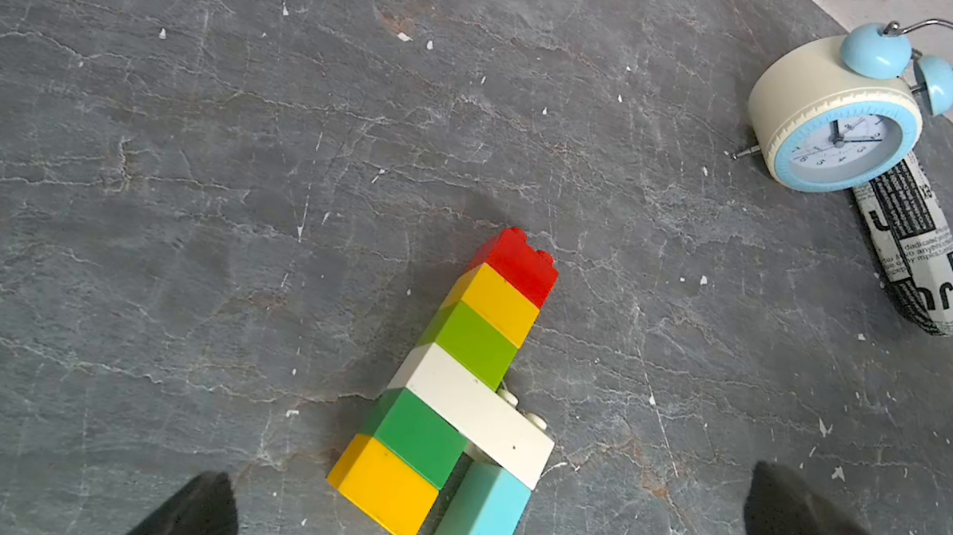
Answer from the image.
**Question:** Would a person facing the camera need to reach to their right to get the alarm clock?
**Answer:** no

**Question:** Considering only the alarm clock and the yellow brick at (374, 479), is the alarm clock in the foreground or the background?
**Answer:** the background

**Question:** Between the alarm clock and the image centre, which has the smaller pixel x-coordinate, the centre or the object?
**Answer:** the centre

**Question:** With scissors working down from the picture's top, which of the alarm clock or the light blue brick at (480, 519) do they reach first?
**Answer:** the alarm clock

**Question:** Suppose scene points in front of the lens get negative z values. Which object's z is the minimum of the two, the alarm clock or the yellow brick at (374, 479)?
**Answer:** the alarm clock

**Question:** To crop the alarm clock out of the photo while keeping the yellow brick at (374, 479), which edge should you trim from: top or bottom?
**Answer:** top

